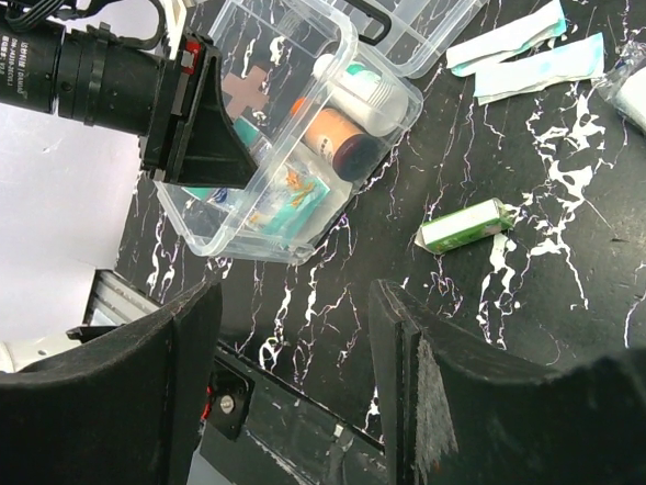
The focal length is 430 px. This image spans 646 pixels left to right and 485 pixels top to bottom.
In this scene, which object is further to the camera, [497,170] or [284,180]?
[284,180]

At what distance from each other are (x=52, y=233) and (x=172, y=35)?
510 millimetres

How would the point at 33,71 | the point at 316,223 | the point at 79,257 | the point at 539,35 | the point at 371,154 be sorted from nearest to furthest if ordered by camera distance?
1. the point at 33,71
2. the point at 539,35
3. the point at 371,154
4. the point at 316,223
5. the point at 79,257

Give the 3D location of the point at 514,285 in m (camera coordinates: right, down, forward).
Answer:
(0.138, 0.031, 0.312)

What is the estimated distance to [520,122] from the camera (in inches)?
12.81

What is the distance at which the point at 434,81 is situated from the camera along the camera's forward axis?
0.38 meters

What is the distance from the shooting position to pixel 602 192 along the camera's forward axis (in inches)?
11.26

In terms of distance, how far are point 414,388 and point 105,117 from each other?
0.889 feet

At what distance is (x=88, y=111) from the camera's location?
26.8 centimetres

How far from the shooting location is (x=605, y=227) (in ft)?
0.93

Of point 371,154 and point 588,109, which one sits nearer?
point 588,109

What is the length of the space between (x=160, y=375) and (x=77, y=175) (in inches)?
26.60

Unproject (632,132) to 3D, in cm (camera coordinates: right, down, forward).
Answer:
(20.2, -7.2, 28.0)

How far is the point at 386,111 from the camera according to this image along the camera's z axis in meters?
0.35

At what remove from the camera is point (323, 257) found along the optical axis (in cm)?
42.5

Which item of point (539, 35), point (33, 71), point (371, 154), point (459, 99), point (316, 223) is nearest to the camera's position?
point (33, 71)

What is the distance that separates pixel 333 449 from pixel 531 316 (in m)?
0.21

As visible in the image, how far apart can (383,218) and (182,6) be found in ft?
0.75

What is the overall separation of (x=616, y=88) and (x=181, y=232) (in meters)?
0.34

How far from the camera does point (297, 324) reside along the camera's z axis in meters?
0.43

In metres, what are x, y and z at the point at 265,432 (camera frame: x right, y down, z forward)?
(-0.059, 0.196, 0.443)

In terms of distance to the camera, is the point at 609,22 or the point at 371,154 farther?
the point at 371,154

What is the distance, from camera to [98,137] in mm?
659
